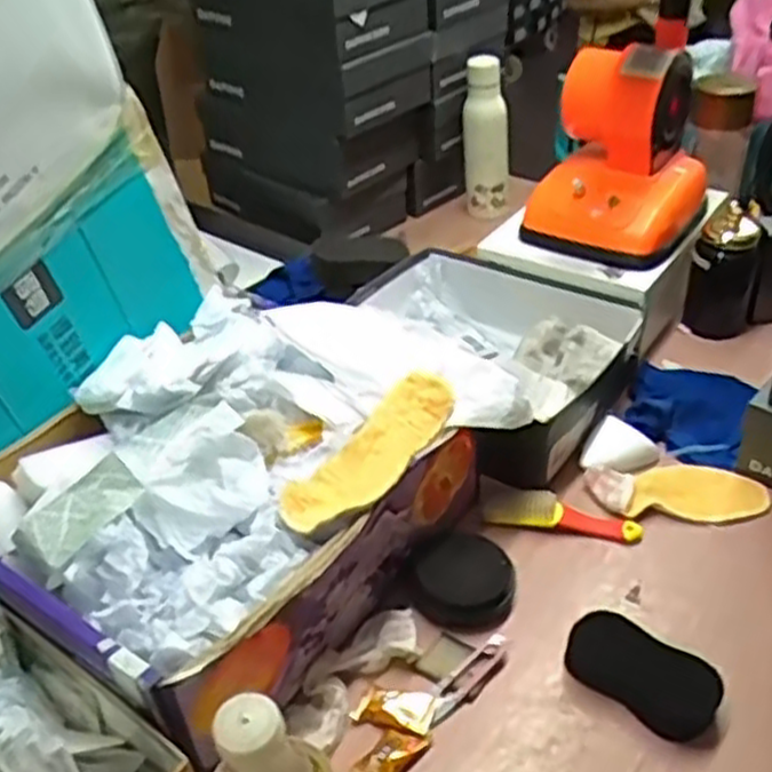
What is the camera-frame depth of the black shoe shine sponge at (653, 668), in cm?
72.0
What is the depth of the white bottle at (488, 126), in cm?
130.6
